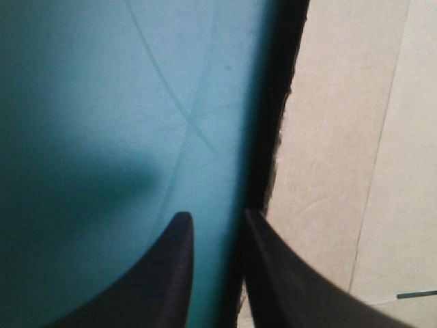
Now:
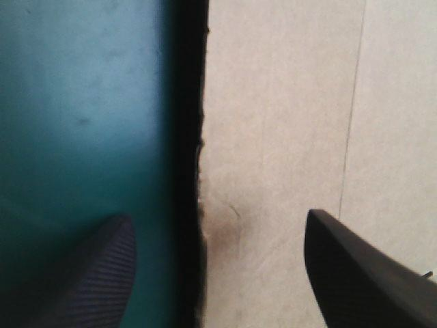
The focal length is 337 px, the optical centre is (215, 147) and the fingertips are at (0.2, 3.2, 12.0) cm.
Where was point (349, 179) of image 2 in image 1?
[377, 172]
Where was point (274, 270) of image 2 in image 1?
[315, 218]
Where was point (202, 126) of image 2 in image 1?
[292, 79]
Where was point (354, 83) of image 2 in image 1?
[388, 95]
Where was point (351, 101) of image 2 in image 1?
[385, 108]
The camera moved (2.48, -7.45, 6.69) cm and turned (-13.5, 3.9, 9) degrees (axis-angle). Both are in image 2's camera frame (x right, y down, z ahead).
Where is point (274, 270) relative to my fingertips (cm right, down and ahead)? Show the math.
Match in image 1: (315, 218)
Lens distortion: small
With the camera's turn undone = (315, 218) rotated by (13.5, -3.9, -9) degrees = (292, 123)
Shift in y = 123 - 270 = -147 px
Pixels from centre = 123 - 147 = -24 px
Depth = (focal length * move down - pixels from centre * move ahead) / shift = (337 * (-7.45) - (-24) * 6.69) / (-147) = (-2510.65 - (-160.56)) / (-147) = -2350.09 / (-147) = 16.0 cm
Right of the camera = (x - centre x) * depth / focal length = (274 - 215) * 16.0 / 337 = 2.8 cm
Down from the camera = (y - centre y) * depth / focal length = (270 - 147) * 16.0 / 337 = 5.8 cm
From the fingertips = (right, down, depth) - fingertips = (2.8, 5.8, 16.0) - (0.2, 3.2, 12.0) = (2.6, 2.6, 4.0) cm
Between the fingers? no
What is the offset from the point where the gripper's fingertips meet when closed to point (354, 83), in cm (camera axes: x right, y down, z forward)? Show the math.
Match in image 1: (388, 95)
Lens distortion: small
With the camera's turn undone = (388, 95) rotated by (13.5, -3.9, -9) degrees = (355, -14)
Shift in y = -14 - 83 = -97 px
Pixels from centre = -14 - 147 = -161 px
Depth = (focal length * move down - pixels from centre * move ahead) / shift = (337 * (-7.45) - (-161) * 6.69) / (-97) = (-2510.65 - (-1077.09)) / (-97) = -1433.56 / (-97) = 14.8 cm
Right of the camera = (x - centre x) * depth / focal length = (354 - 215) * 14.8 / 337 = 6.1 cm
Down from the camera = (y - centre y) * depth / focal length = (83 - 147) * 14.8 / 337 = -2.8 cm
From the fingertips = (right, down, depth) - fingertips = (6.1, -2.8, 14.8) - (0.2, 3.2, 12.0) = (5.9, -6.0, 2.8) cm
Between the fingers? no
